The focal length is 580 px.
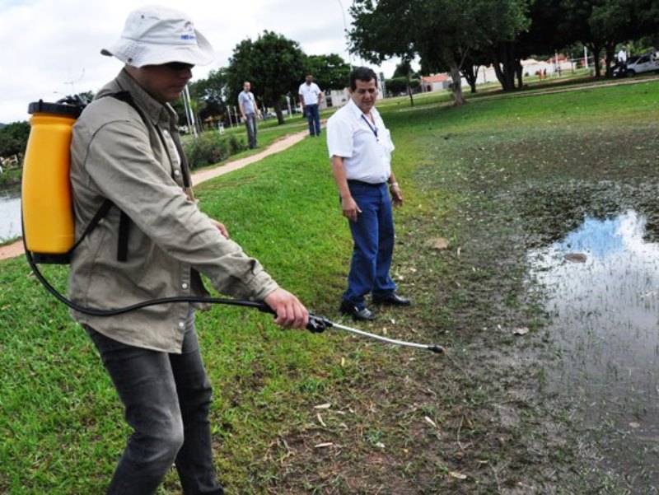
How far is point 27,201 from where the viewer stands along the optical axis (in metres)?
2.02

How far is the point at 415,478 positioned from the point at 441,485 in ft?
0.50

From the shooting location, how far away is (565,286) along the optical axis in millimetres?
5496

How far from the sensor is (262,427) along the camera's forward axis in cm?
367

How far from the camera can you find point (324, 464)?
11.0ft

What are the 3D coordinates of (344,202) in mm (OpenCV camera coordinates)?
(130, -387, 4918)

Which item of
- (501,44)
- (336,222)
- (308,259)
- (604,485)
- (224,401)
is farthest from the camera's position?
(501,44)

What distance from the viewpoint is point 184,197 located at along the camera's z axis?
6.77 feet

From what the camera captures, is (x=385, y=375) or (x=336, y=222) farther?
(x=336, y=222)

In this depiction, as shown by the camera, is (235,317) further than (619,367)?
Yes

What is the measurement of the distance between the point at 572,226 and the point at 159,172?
260 inches

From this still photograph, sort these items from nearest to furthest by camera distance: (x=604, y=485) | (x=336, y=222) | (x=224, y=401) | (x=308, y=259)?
(x=604, y=485) < (x=224, y=401) < (x=308, y=259) < (x=336, y=222)

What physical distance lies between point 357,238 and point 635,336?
2344 mm

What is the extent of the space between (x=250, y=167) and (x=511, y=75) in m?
36.4

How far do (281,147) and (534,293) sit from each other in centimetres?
1420

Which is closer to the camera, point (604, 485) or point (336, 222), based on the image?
point (604, 485)

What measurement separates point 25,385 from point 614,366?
3976 mm

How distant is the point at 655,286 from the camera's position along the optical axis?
5.18m

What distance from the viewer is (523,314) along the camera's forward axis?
5.04 m

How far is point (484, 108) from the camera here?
27.7 meters

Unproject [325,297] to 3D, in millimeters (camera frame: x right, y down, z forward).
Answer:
(-38, 509, 5832)

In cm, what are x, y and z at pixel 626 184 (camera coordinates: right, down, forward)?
(472, -101, 916)

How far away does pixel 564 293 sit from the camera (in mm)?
5328
